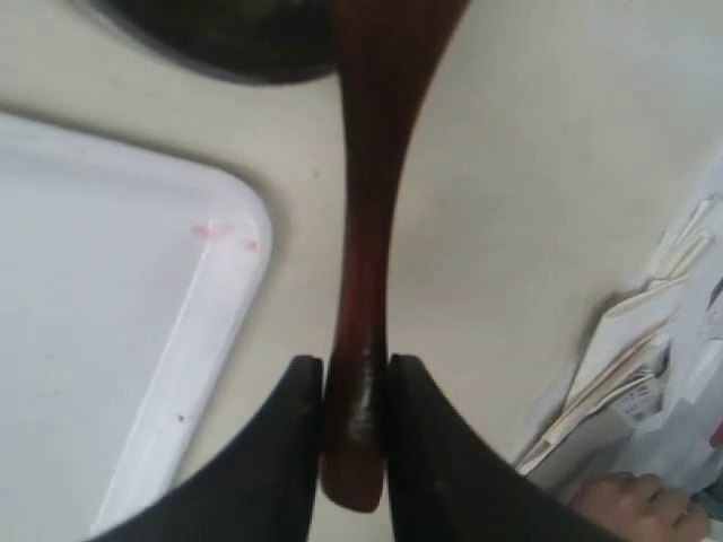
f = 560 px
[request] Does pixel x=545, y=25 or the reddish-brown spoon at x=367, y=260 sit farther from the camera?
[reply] pixel x=545, y=25
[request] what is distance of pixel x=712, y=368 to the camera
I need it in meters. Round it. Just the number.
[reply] 0.74
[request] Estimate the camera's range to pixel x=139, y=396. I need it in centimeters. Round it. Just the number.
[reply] 20
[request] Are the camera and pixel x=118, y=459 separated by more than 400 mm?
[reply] no
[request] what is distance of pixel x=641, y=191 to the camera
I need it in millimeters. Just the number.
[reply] 356
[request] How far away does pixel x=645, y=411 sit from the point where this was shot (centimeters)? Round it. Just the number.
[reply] 54
